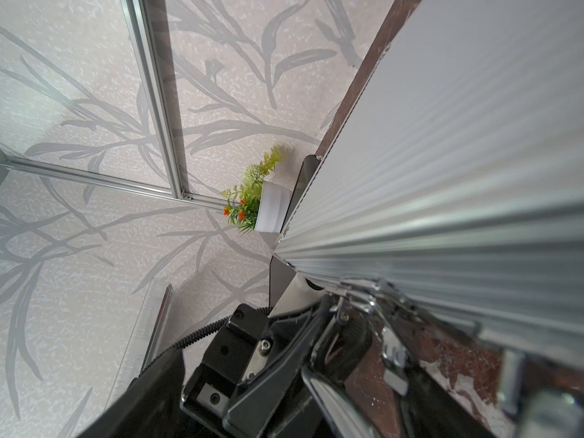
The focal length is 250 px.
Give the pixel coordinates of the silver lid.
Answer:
(472, 152)

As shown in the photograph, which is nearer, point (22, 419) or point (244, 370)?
point (244, 370)

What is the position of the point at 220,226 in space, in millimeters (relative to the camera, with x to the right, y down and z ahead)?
(-269, 28, 910)

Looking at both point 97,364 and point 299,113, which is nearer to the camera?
point 299,113

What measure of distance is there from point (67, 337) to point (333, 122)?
888mm

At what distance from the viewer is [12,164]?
0.77m

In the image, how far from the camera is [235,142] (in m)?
0.67

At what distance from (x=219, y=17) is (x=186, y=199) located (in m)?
0.59

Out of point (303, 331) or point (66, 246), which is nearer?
point (303, 331)

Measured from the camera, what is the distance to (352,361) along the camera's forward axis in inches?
4.38

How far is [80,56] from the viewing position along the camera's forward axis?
0.49 m

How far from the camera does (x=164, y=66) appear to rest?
1.636 feet

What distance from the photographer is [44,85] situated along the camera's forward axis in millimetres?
547

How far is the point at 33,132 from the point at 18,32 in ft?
1.07

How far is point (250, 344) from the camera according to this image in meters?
0.17

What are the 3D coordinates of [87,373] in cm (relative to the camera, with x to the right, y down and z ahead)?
(-56.1, 39.6, 64.8)

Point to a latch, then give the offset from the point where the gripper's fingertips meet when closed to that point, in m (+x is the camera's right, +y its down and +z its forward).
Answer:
(391,349), offset (0.038, -0.009, -0.007)

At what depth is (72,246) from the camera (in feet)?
2.46

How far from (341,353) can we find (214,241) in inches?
32.48
